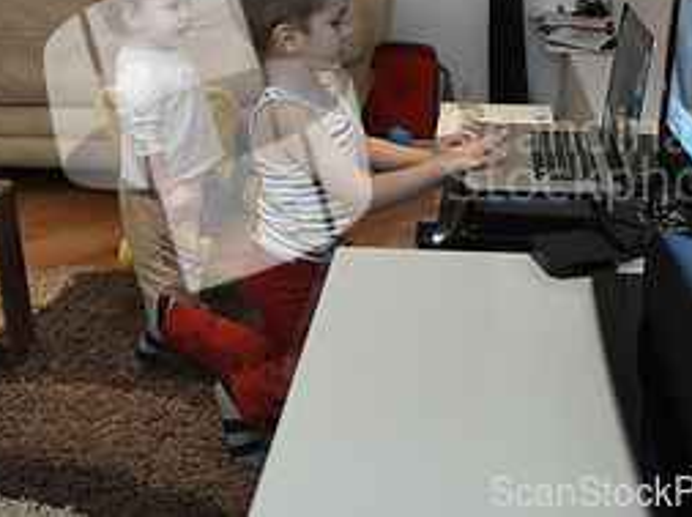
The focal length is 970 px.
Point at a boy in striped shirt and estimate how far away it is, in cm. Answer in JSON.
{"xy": [299, 181], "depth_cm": 156.3}
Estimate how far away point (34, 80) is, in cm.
250.1
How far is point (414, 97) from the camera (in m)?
3.075
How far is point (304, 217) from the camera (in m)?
1.586
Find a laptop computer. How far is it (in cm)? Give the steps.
Location: (570, 143)
Edge pixels: (482, 195), (655, 50)
Apparent size = sqrt((655 - 482)**2 + (195 - 50)**2) = 226 px
Real size ~ 34.9 cm
Distance = focal length * real size / apparent size = 970 * 34.9 / 226 = 149.8 cm
